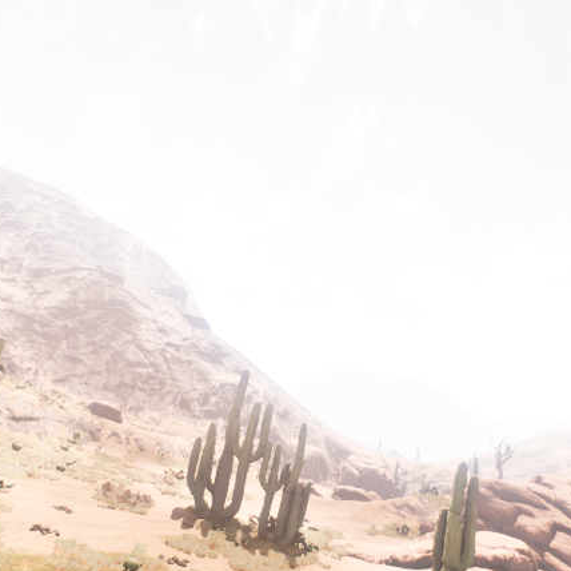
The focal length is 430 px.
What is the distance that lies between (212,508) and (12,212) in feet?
243

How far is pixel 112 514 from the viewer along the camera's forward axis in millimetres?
12643

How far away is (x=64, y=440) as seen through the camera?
906 inches

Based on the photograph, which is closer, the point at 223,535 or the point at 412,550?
the point at 223,535

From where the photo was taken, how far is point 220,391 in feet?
159

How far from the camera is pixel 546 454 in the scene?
7183cm

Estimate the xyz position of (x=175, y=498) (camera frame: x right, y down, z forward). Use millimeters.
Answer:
(-4711, 9161, 18032)

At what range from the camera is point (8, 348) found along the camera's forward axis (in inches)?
1580

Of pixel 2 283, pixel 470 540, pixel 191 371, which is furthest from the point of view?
pixel 2 283

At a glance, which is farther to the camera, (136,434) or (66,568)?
(136,434)

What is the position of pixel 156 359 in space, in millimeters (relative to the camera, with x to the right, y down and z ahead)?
(-14995, 8785, 49610)

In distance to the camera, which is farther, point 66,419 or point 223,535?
point 66,419

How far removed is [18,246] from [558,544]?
2958 inches

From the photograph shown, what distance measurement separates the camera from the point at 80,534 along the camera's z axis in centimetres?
982

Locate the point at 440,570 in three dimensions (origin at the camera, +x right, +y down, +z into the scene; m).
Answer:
(3.53, 6.49, 9.46)

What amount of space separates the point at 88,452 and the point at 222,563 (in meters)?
16.0

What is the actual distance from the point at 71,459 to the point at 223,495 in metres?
9.29

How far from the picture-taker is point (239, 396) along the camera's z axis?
17.5 meters

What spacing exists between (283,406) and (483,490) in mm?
35802

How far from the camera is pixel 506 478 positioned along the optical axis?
6526cm

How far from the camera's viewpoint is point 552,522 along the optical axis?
62.1 ft

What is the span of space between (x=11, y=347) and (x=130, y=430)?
19.9 metres

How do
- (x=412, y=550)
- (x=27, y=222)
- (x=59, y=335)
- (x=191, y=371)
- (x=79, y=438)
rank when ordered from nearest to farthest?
(x=412, y=550) < (x=79, y=438) < (x=59, y=335) < (x=191, y=371) < (x=27, y=222)
